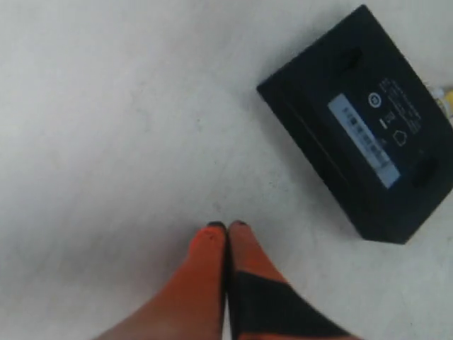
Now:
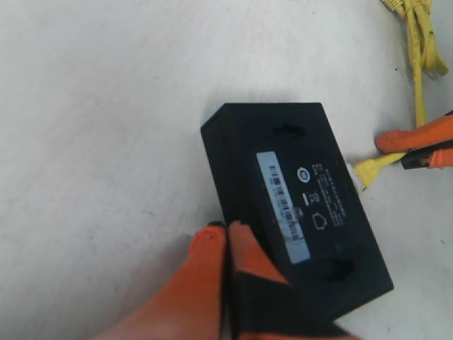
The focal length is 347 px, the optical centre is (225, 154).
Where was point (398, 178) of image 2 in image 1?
out of view
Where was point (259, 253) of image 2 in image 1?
on the gripper
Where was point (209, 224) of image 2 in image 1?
on the gripper
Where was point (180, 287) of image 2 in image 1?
on the gripper
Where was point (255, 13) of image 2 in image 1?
out of view
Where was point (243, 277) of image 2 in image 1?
on the gripper
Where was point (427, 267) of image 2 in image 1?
out of view
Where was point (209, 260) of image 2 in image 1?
on the gripper
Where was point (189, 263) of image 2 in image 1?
on the gripper
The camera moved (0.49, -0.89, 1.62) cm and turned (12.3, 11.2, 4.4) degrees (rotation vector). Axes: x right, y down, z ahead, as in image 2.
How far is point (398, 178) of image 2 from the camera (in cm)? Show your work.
In image 1: out of view, so can't triangulate
Estimated depth ≈ 19.4 cm
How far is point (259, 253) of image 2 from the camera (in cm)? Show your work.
In image 1: it moves with the camera, so can't triangulate
Estimated depth ≈ 9.4 cm
